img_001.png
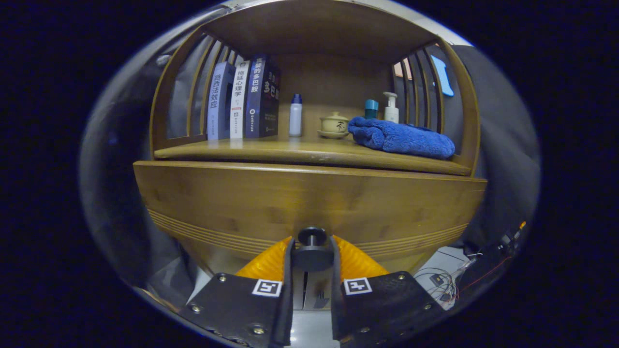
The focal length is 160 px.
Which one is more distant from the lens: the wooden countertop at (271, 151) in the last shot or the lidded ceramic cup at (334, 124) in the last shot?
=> the lidded ceramic cup
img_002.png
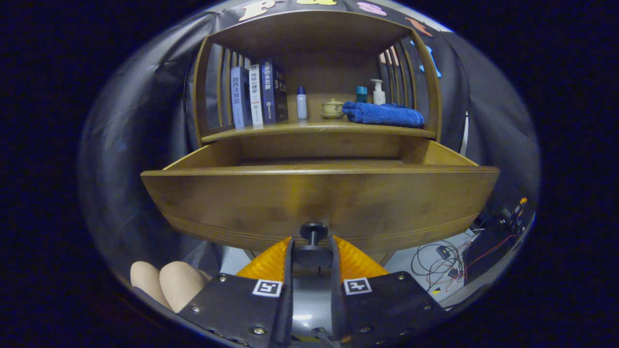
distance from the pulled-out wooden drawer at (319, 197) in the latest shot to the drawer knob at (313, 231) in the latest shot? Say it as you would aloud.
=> four centimetres
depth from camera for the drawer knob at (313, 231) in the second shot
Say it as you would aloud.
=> fourteen centimetres
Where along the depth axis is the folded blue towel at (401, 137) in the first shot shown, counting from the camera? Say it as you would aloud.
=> nineteen centimetres
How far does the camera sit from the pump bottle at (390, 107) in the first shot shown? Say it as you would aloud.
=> thirty-seven centimetres
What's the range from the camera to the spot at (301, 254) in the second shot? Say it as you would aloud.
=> eleven centimetres
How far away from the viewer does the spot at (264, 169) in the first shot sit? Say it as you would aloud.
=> thirteen centimetres
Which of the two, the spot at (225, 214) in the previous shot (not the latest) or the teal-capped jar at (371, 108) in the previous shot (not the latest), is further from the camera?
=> the teal-capped jar at (371, 108) in the previous shot (not the latest)
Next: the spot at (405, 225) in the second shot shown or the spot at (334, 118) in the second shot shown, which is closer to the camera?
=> the spot at (405, 225) in the second shot shown
